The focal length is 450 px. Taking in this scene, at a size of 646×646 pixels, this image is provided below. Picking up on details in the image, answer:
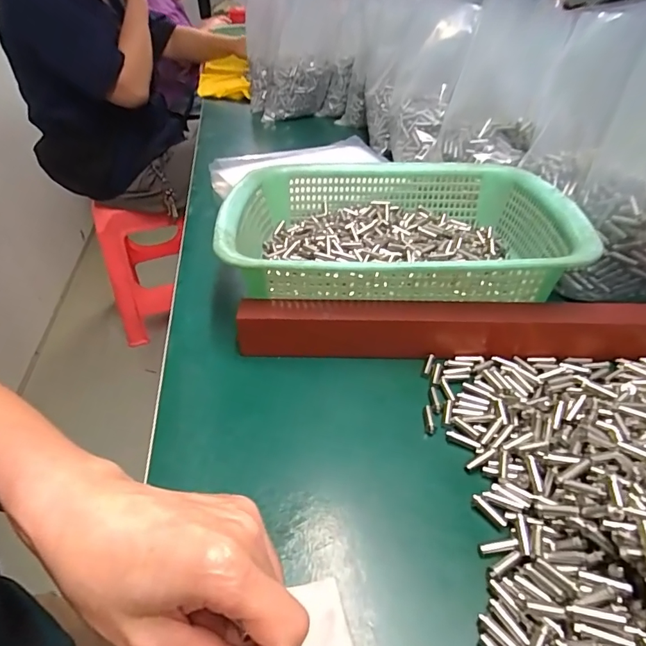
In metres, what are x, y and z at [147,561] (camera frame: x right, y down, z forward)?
(-0.065, 0.089, 0.166)

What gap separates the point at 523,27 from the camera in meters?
0.501

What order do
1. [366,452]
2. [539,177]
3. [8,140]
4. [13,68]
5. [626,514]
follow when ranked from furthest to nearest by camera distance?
[8,140] → [13,68] → [539,177] → [366,452] → [626,514]

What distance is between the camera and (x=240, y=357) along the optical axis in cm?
35.2

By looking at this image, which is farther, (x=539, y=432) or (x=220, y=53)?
(x=220, y=53)

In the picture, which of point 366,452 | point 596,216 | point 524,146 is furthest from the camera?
point 524,146

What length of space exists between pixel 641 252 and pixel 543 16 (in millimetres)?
305

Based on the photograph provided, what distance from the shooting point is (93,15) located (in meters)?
0.996

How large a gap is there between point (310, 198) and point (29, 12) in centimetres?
94.1

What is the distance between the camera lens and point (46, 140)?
119.0 cm

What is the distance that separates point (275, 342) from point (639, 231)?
29.4cm

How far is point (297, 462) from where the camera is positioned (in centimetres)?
32.1

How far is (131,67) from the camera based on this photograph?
0.989 metres

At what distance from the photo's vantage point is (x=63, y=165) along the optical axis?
1237mm

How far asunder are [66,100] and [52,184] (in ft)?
0.994

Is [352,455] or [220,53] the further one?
[220,53]

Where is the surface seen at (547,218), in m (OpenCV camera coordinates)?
(0.200, -0.093, 0.398)

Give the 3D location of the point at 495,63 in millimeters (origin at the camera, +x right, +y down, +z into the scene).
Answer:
(211, -318, 548)

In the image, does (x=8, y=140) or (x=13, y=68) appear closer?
(x=13, y=68)

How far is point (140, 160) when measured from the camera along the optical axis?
135.0 centimetres

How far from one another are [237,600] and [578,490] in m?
0.178

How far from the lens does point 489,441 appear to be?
0.930 ft

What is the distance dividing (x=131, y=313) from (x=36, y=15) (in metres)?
0.841
